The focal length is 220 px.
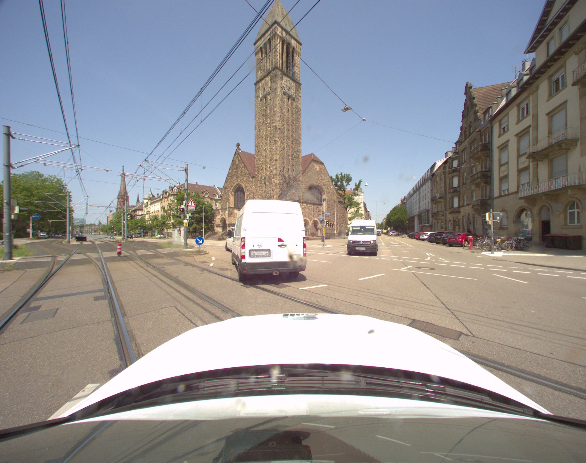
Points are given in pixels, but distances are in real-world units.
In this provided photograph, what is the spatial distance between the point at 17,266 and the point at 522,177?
39.2 metres

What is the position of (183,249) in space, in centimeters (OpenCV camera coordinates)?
(-985, 170, 1908)

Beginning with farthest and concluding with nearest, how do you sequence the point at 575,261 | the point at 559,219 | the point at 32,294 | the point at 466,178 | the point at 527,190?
the point at 466,178 > the point at 527,190 > the point at 559,219 > the point at 575,261 > the point at 32,294

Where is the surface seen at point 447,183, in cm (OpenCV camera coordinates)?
(3102, -953, 4520)

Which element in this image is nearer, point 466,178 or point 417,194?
point 466,178

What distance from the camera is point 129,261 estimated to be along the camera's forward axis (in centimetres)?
1201

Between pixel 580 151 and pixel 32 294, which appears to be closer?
pixel 32 294

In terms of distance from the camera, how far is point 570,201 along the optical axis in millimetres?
16983

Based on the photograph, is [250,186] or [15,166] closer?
[15,166]

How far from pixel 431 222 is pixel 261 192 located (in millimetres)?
46314

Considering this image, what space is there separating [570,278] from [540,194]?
658 inches

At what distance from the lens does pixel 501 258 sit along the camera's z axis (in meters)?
13.8

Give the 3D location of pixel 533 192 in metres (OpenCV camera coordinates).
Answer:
(20.79, -3.22, 19.26)

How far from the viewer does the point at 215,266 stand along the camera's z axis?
984 centimetres

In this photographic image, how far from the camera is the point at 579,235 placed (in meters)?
15.8

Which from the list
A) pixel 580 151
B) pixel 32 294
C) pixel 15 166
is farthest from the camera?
pixel 580 151

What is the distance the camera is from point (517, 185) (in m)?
23.1

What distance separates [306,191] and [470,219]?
3044 cm

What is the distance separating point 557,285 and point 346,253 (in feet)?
34.8

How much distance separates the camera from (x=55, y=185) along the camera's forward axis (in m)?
71.2

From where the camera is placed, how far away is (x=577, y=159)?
53.1 ft

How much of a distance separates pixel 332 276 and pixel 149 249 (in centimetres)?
1970

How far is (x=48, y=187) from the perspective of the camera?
224 feet
